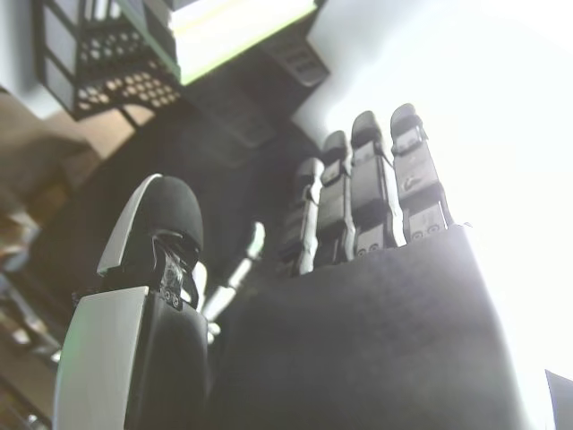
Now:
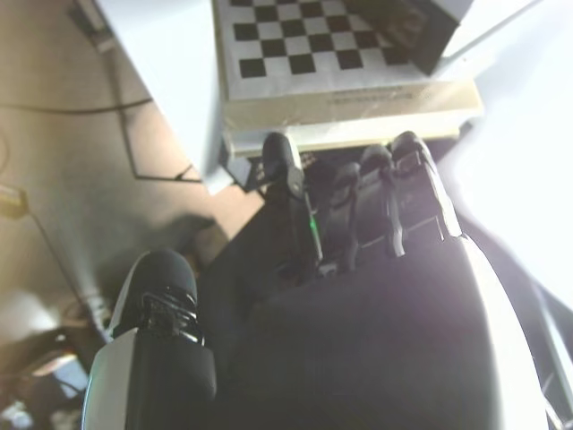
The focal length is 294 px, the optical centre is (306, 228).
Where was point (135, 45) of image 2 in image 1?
out of view
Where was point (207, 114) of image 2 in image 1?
out of view
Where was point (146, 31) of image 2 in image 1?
out of view
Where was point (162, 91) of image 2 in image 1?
out of view
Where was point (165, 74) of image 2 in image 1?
out of view
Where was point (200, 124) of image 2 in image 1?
out of view
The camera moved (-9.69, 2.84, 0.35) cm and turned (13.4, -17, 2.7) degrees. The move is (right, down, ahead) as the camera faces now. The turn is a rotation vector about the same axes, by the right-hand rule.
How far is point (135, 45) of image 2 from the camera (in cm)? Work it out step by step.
Same point in image 1: out of view, so can't triangulate
Depth ~ 29.8 cm
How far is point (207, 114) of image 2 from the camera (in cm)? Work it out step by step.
Same point in image 1: out of view, so can't triangulate
Depth ~ 43.3 cm
